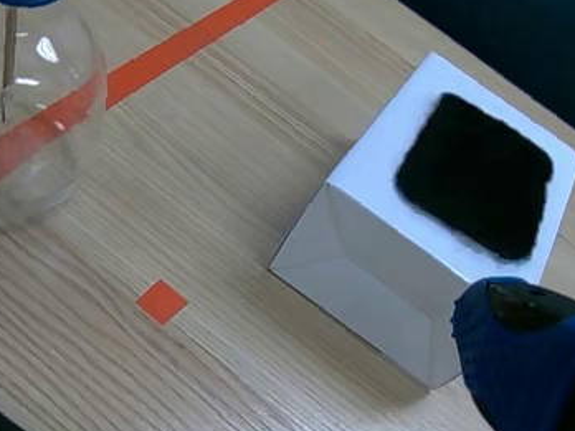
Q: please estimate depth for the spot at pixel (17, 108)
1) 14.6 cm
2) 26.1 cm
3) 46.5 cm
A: 2) 26.1 cm
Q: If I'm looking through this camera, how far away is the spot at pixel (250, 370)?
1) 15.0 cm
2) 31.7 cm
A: 2) 31.7 cm
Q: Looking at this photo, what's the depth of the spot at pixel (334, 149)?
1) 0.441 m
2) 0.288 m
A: 1) 0.441 m
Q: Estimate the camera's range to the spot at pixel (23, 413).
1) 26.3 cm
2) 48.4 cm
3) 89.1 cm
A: 1) 26.3 cm
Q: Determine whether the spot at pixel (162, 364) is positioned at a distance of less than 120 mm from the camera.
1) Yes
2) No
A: 2) No
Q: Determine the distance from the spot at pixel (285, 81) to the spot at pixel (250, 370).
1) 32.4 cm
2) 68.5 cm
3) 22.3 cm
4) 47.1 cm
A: 3) 22.3 cm
